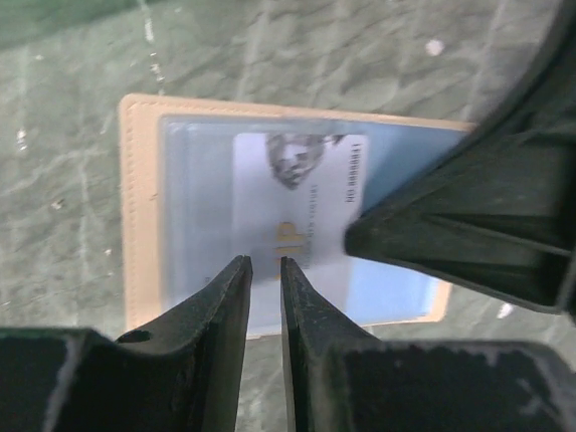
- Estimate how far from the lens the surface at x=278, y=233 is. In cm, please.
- 16.3 centimeters
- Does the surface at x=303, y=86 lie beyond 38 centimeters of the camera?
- no
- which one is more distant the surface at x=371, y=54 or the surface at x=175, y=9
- the surface at x=371, y=54
